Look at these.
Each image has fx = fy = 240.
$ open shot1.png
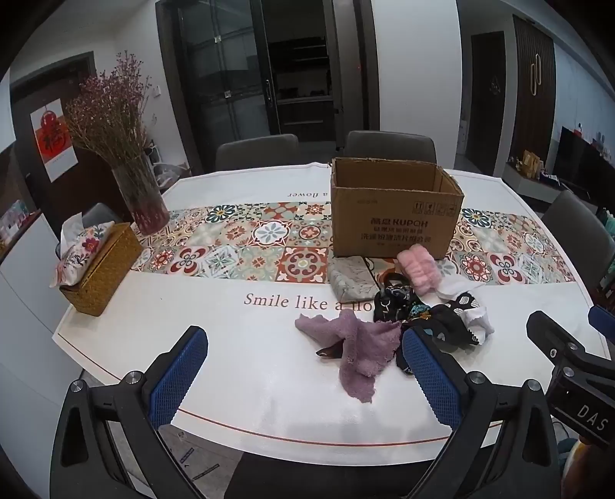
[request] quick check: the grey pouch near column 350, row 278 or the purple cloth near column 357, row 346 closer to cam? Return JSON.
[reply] {"result": "purple cloth"}
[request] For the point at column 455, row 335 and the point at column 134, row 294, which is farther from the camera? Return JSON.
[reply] {"result": "point at column 134, row 294"}
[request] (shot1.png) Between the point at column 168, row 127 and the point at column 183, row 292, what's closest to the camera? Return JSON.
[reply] {"result": "point at column 183, row 292"}
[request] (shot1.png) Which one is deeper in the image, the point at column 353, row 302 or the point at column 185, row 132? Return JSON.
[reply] {"result": "point at column 185, row 132"}
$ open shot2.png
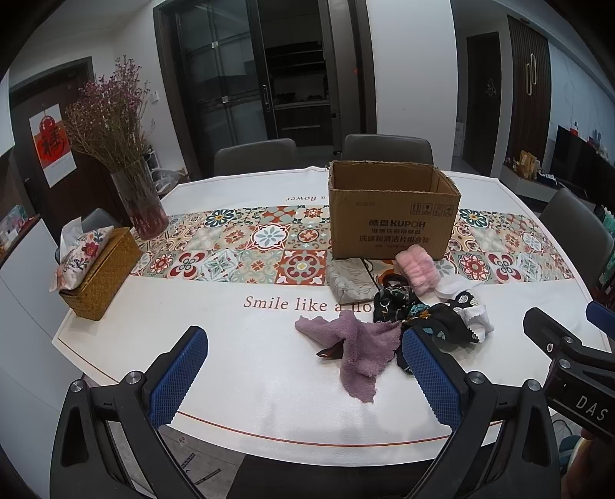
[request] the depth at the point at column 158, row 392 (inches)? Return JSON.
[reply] {"result_in": 2.4}
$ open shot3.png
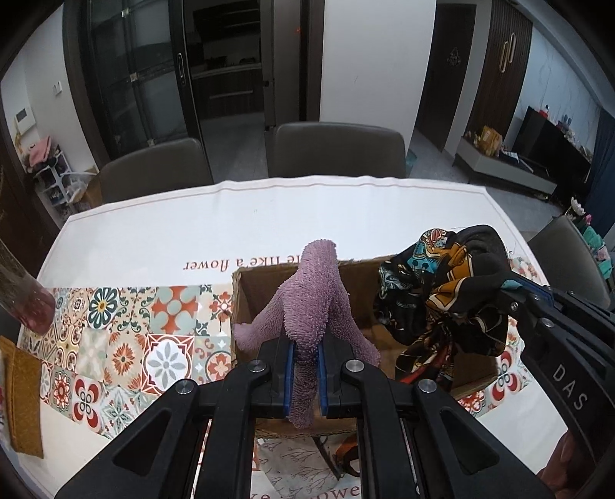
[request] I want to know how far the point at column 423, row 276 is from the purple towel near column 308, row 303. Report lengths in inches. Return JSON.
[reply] {"result_in": 3.4}
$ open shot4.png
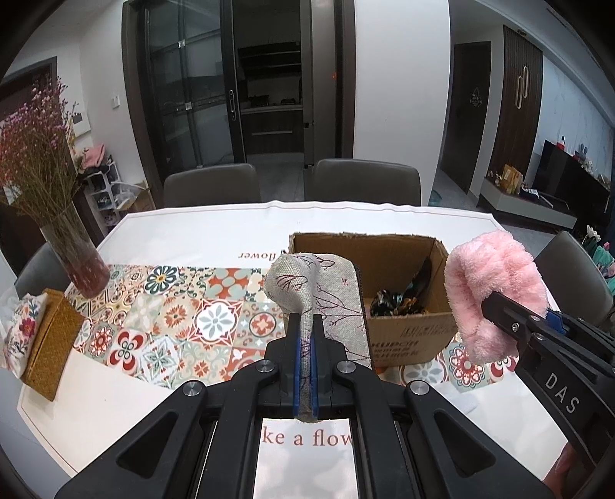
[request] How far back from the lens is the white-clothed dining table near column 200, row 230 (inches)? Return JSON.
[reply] {"result_in": 25.3}
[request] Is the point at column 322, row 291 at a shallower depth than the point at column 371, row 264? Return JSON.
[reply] {"result": true}
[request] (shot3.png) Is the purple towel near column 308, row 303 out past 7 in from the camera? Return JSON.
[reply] {"result": false}
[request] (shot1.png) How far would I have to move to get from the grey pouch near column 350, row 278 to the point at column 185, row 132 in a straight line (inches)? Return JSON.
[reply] {"result_in": 78.4}
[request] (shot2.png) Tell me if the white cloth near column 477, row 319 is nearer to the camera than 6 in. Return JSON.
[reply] {"result": false}
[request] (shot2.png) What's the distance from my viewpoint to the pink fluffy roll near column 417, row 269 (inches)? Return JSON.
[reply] {"result_in": 14.5}
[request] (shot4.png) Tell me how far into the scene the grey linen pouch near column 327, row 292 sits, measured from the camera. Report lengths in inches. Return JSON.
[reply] {"result_in": 5.8}
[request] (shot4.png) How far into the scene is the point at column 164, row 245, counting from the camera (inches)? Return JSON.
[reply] {"result_in": 23.6}
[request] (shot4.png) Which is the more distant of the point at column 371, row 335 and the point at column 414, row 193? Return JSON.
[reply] {"result": "point at column 414, row 193"}
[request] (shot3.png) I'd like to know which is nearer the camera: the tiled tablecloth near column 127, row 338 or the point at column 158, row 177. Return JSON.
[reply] {"result": "tiled tablecloth near column 127, row 338"}
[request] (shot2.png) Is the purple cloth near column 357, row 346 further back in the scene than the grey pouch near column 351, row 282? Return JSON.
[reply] {"result": false}
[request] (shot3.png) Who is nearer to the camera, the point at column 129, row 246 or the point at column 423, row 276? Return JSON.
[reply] {"result": "point at column 423, row 276"}
